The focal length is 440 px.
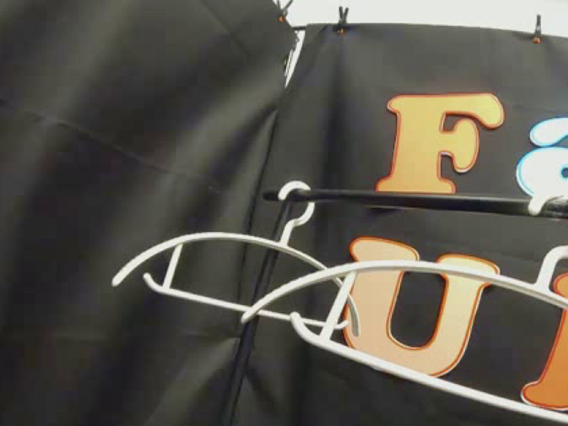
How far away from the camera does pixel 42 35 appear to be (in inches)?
21.59

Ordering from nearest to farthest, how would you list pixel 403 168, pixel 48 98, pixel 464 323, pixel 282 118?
pixel 48 98, pixel 464 323, pixel 403 168, pixel 282 118

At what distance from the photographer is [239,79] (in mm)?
1039

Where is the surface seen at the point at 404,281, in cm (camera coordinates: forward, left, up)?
(85.8, -24.7, -16.1)

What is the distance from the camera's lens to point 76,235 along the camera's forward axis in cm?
68.1

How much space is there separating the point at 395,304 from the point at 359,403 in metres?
0.259

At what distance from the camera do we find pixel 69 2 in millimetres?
571

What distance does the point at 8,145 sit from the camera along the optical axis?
21.29 inches

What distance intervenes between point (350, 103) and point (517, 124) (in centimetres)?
42.0

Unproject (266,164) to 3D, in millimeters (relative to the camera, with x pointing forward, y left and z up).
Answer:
(1133, 49, 143)

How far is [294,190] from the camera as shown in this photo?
0.583 meters

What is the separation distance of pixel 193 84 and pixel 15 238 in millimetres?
524

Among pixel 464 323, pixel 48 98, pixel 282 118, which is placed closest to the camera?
pixel 48 98

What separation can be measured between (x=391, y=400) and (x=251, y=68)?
958 mm

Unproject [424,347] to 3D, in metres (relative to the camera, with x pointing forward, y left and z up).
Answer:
(0.786, -0.272, -0.304)

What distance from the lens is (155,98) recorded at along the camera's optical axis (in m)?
0.807

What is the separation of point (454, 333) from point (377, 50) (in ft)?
2.783

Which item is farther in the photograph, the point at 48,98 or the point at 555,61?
the point at 555,61

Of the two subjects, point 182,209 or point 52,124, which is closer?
point 52,124

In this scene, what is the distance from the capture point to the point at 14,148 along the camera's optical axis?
0.550 metres

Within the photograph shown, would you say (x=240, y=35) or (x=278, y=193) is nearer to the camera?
(x=278, y=193)

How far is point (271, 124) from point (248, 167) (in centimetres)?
17.3

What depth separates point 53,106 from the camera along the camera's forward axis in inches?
23.74
